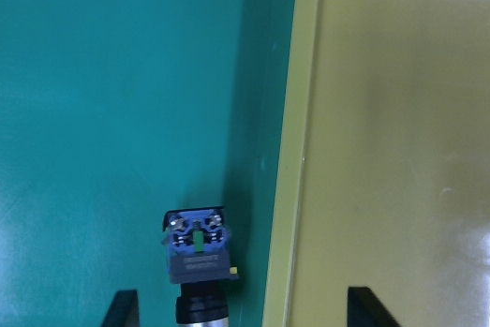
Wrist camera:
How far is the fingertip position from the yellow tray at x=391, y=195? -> 18.1 cm
